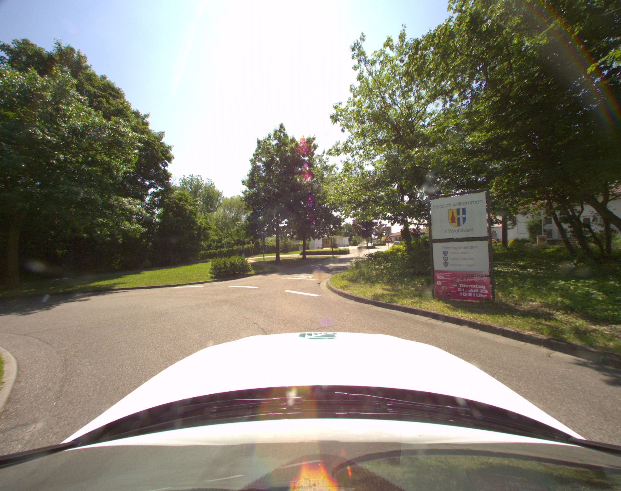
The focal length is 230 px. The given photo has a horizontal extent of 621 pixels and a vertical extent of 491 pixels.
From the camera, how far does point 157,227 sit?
22.4m

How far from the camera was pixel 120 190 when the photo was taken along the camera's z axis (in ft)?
58.7

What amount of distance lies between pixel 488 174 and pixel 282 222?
1775 centimetres

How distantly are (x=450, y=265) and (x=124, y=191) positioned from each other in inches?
942

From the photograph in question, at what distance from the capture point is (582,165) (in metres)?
6.50

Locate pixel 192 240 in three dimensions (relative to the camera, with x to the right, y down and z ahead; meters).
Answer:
(-14.10, -0.45, 26.73)

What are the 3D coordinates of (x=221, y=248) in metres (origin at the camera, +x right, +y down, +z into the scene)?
(-14.55, 0.63, 36.16)

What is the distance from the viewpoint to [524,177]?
8933 mm

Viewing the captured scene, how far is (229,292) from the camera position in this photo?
8.34m

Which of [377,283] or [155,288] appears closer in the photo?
[377,283]

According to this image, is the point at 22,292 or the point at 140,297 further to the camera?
the point at 22,292

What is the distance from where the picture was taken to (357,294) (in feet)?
23.1

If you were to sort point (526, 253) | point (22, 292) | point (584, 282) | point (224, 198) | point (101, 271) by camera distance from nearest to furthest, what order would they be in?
1. point (584, 282)
2. point (22, 292)
3. point (526, 253)
4. point (101, 271)
5. point (224, 198)

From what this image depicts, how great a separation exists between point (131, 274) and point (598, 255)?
25433mm

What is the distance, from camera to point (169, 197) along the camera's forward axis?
23.0 meters

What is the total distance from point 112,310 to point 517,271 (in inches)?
485

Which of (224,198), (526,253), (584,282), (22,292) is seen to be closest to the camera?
(584,282)

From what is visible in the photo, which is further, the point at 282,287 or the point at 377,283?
the point at 282,287

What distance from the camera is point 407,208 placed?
9.51m

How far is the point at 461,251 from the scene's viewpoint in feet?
18.5

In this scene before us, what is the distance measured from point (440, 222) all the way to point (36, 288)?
18275 millimetres

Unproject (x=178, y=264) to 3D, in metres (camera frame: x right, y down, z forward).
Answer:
(-14.76, 2.12, 25.17)

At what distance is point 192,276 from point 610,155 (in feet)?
58.9
